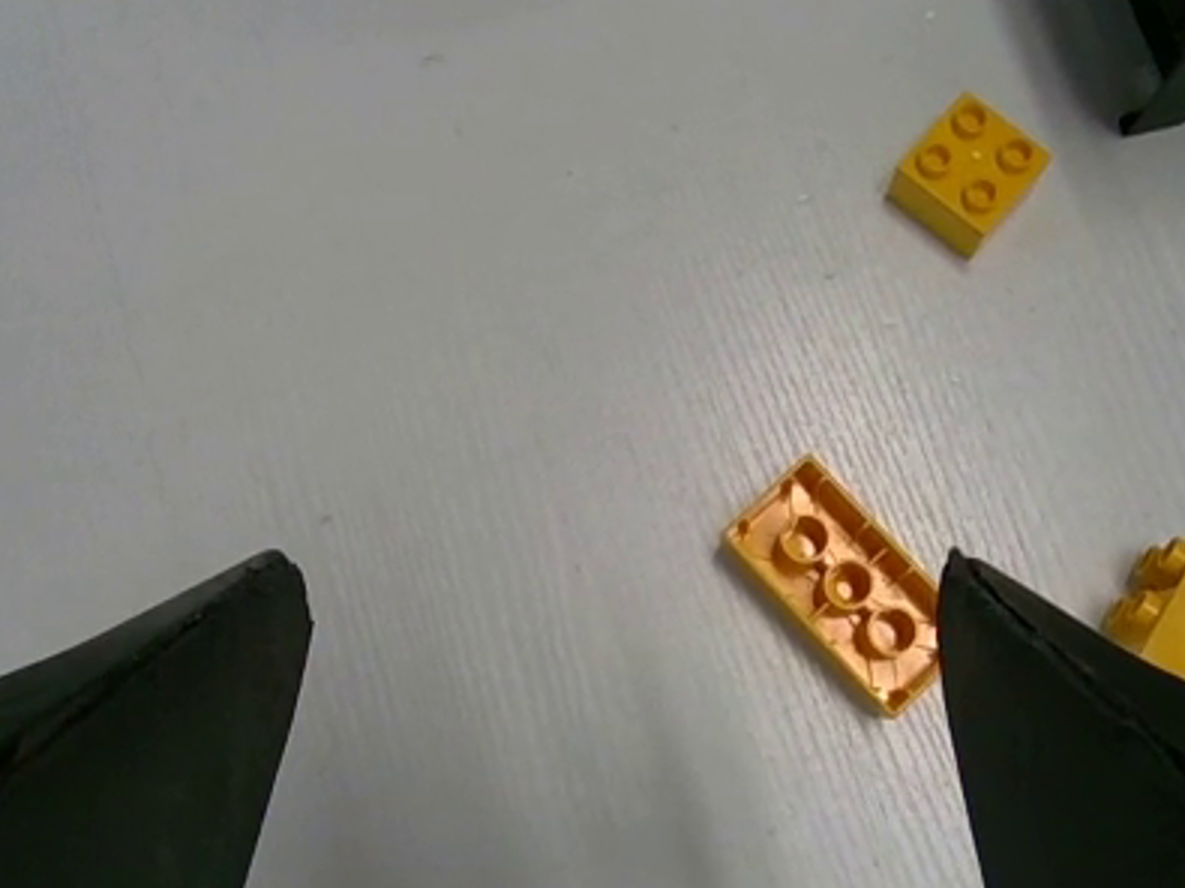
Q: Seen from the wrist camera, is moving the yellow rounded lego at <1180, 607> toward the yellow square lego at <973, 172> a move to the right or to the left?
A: left
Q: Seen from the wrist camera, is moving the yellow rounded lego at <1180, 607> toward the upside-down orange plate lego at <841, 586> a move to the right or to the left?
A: left
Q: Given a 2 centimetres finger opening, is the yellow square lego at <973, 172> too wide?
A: Yes.
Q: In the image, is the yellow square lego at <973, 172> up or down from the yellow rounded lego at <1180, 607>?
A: up
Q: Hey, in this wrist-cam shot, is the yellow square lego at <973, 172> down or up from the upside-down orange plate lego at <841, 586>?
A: up
